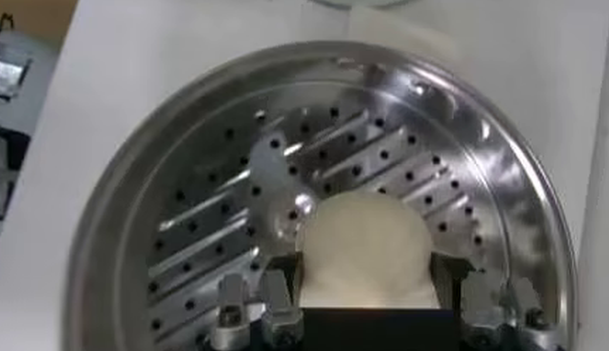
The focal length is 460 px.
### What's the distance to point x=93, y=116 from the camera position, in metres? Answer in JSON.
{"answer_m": 0.480}

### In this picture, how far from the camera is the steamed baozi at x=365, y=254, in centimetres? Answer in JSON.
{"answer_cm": 21.6}

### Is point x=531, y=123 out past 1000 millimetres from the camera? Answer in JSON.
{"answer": false}

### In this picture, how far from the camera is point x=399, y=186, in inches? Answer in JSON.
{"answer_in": 13.4}

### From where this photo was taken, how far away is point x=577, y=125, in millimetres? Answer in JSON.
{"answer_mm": 520}

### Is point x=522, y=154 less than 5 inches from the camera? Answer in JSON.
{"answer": false}

